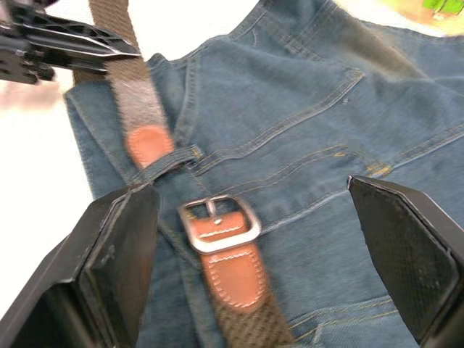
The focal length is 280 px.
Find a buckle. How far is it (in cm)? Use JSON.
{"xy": [204, 246], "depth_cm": 16.2}
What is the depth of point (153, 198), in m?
0.093
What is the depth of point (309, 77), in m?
0.274
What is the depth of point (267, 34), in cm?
31.5
